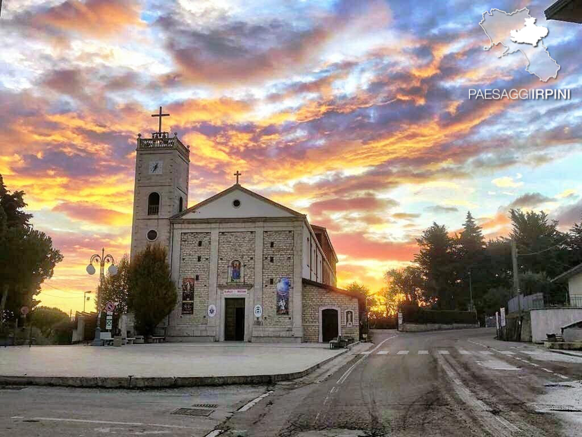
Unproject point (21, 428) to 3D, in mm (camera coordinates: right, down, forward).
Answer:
(-3770, 2928, 6953)

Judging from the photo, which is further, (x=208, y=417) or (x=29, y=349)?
(x=29, y=349)

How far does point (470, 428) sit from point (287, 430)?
2.56 metres

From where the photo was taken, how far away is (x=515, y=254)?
36.8m

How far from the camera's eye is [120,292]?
146 feet

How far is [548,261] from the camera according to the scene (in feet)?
237

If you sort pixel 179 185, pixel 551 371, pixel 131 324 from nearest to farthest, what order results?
pixel 551 371
pixel 131 324
pixel 179 185

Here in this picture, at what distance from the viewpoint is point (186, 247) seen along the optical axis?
3956 cm

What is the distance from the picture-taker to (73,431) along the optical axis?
22.5ft

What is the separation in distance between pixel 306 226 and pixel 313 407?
1244 inches

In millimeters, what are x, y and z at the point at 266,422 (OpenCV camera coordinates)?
(-383, 3230, 7883)

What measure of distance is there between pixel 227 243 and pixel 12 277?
1945cm

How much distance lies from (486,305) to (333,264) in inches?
932

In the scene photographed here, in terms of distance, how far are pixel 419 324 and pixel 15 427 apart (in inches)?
2297

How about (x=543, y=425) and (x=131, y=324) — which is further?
(x=131, y=324)

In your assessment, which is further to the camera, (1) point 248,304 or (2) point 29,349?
(1) point 248,304

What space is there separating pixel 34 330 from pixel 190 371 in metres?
37.4

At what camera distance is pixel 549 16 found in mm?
6719

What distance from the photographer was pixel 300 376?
14281 mm

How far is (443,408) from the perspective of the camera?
8422 millimetres

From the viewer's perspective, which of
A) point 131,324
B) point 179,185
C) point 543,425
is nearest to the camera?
point 543,425

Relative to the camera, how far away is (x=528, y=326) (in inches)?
1389

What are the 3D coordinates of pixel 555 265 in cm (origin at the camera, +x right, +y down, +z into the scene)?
(3820, 677, 7181)
